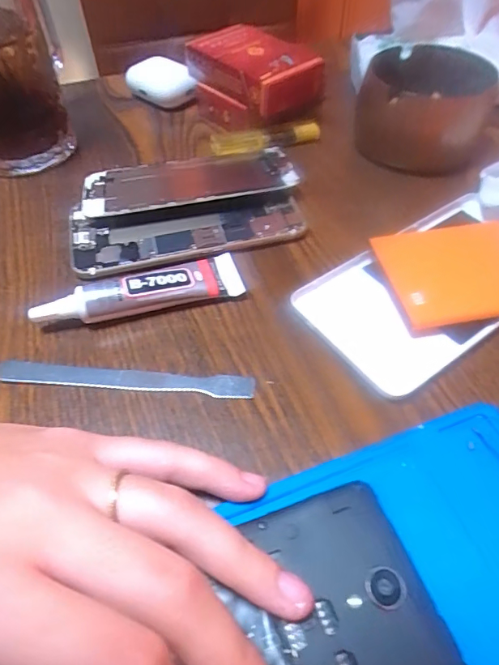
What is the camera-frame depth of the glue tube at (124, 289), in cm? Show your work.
Edge pixels: (28, 319), (239, 273)
Real size across the view ≈ 11.2 cm
Size in the image = √((239 - 28)² + (319 - 273)²) = 216 px
Focal length ≈ 450 px
Distance from the camera = focal length × real size / size in the image = 450 × 11.2 / 216 = 23.3 cm
